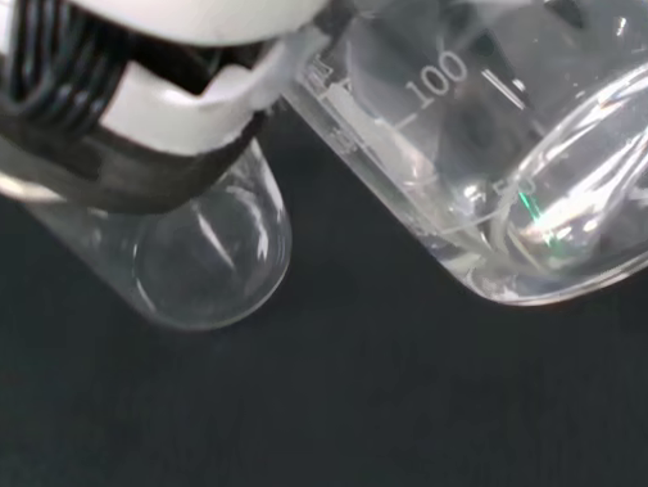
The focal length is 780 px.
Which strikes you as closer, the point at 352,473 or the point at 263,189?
the point at 352,473

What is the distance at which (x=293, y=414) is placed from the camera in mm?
256

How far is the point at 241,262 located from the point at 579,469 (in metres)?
0.13

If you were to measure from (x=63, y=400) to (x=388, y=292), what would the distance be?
4.58 inches

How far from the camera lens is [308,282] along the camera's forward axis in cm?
27.6

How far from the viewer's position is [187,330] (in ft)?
0.91

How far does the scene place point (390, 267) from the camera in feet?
0.90

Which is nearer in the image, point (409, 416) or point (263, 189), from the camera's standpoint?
point (409, 416)

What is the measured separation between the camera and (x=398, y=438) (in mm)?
247

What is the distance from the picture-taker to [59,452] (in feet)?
0.86

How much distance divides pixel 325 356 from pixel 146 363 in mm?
62

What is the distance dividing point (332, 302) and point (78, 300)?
0.09 meters

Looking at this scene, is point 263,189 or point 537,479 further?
point 263,189

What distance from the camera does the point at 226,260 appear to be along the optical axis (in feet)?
0.93

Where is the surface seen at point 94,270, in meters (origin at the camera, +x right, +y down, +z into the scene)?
(-0.084, 0.010, 0.293)

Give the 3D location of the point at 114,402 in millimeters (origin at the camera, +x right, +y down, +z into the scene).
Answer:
(-70, 54, 268)

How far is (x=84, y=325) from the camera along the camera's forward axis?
11.16 inches

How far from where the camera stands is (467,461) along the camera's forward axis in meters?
0.24

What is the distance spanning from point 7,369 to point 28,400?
0.01 meters

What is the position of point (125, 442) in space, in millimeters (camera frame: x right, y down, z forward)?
(-65, 66, 261)

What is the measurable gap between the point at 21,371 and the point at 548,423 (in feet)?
0.59
